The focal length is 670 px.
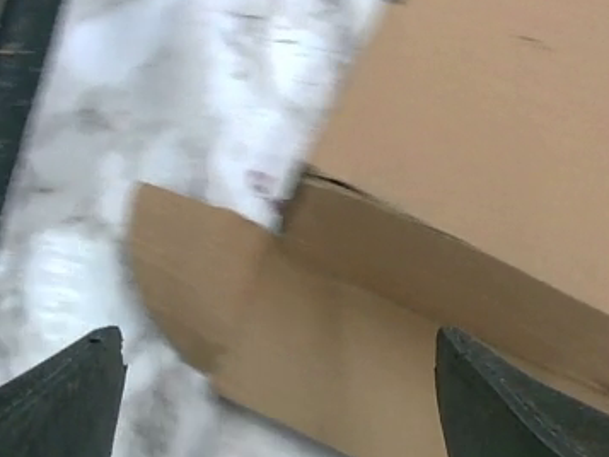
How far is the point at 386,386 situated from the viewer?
225 mm

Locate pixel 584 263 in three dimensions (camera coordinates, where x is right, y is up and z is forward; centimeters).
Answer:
(7.7, -1.0, 18.3)

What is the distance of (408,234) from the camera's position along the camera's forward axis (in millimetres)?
186

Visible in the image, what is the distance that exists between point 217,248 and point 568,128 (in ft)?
0.378

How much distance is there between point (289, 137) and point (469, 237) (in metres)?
0.097

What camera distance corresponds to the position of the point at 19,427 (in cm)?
9.3

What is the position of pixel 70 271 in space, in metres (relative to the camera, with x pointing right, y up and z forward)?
(-0.079, -0.015, 0.226)

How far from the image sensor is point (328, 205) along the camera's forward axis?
0.188 metres

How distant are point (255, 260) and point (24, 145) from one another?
9.2 centimetres

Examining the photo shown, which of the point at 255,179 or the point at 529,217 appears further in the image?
the point at 255,179

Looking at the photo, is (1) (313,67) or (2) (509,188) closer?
(2) (509,188)

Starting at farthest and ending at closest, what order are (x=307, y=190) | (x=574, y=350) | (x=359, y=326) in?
(x=359, y=326) → (x=574, y=350) → (x=307, y=190)

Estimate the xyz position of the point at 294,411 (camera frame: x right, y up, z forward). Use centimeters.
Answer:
(-0.3, -6.0, 21.6)

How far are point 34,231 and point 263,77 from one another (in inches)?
4.01

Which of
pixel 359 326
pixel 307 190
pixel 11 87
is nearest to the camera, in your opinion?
pixel 307 190

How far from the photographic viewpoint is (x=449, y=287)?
0.677 ft

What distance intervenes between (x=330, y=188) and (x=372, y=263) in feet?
0.137

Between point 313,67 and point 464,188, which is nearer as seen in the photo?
point 464,188

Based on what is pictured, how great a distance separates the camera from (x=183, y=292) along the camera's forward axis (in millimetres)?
218

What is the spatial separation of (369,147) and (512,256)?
4.9cm

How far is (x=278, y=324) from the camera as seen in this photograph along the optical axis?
22.5 cm

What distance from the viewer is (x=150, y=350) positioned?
0.221m

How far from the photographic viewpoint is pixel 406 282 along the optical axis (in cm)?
21.5
